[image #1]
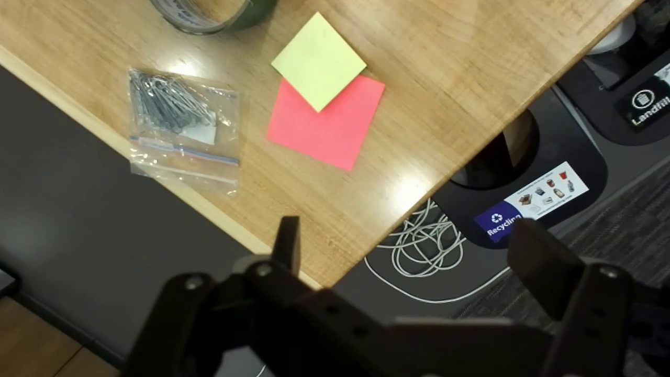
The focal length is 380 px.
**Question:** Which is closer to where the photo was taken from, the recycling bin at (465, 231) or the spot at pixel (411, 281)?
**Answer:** The recycling bin at (465, 231), I think.

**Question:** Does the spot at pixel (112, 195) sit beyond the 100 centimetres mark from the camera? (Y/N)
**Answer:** Y

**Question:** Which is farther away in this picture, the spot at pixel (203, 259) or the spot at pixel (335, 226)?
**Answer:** Farther: the spot at pixel (203, 259)

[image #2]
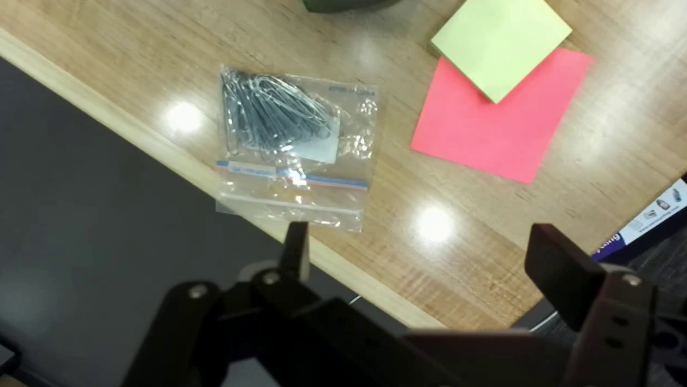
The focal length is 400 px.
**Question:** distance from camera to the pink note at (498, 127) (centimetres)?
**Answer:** The pink note at (498, 127) sits about 24 centimetres away.

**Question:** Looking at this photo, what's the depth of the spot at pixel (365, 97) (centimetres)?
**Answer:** It's 24 centimetres away.

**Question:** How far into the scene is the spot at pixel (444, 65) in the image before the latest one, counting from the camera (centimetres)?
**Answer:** 27 centimetres or so.

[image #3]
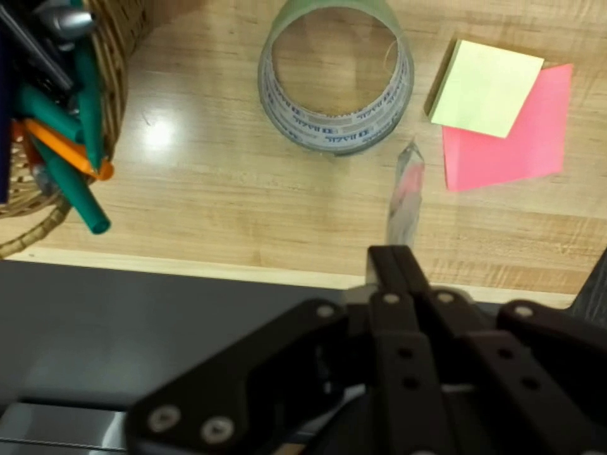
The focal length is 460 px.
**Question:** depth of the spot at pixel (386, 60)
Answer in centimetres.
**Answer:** The camera is 28 centimetres from the spot at pixel (386, 60).

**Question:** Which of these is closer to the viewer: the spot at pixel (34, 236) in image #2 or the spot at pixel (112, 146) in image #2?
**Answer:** The closer one is the spot at pixel (112, 146) in image #2.

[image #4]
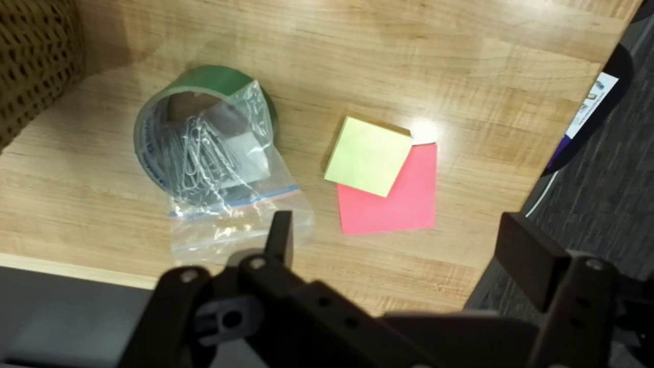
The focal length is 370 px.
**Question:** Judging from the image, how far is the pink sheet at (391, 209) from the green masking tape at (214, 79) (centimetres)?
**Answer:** Just about 17 centimetres.

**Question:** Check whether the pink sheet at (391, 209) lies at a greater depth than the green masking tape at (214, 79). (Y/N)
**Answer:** Y

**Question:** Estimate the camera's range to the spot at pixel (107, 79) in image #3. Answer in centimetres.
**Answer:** Close to 18 centimetres.

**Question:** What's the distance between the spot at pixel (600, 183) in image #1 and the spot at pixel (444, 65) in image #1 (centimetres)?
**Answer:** 63 centimetres or so.

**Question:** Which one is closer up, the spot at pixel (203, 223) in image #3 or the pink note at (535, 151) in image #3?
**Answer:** Closer: the pink note at (535, 151) in image #3

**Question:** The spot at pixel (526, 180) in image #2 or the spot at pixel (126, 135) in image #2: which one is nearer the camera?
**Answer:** Looks like the spot at pixel (526, 180) in image #2.

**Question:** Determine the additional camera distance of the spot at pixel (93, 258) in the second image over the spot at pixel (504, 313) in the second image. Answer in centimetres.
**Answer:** It's 134 centimetres farther away.

